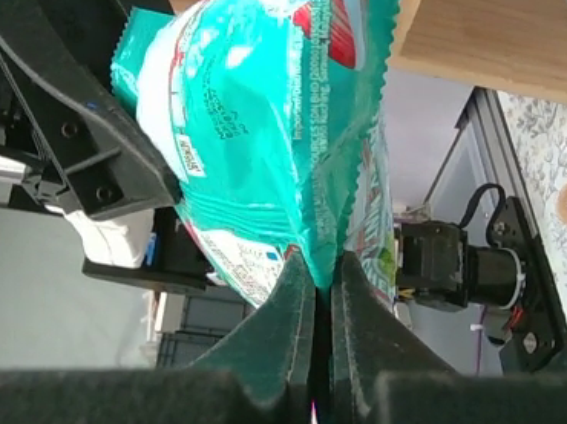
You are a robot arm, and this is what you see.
From the lens, the spot at pixel [412, 112] is about 86.6 cm away.
Of the two, the spot at pixel [233, 140] and the spot at pixel [443, 215], the farther is the spot at pixel [443, 215].
Along the optical axis, the spot at pixel [419, 326] is offset behind the spot at pixel [273, 253] by 78.1 cm.
Relative to the camera, the spot at pixel [524, 39] sits at a depth of 56.1 cm.
Seen from the camera, the spot at pixel [284, 63] lies at a depth of 11.7 cm.
The distance of the spot at pixel [412, 112] from the spot at pixel [284, 63] is about 78.2 cm.
